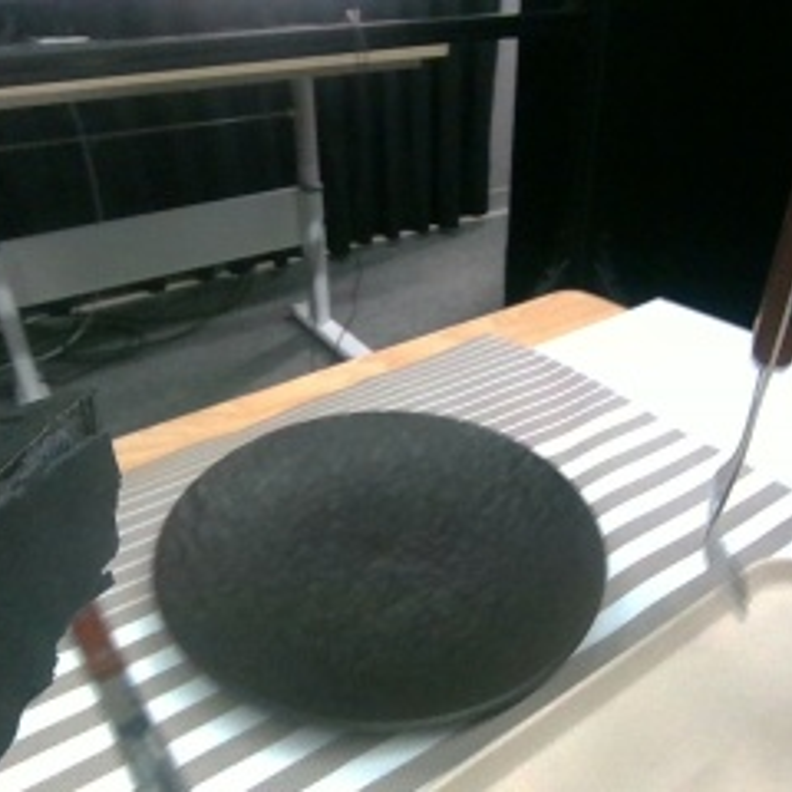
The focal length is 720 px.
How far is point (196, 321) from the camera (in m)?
2.071
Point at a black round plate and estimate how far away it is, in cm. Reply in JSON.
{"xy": [381, 546], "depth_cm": 35.3}
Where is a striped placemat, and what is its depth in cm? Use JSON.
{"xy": [638, 470], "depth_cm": 41.4}
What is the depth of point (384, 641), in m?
0.303
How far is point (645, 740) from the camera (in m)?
0.269
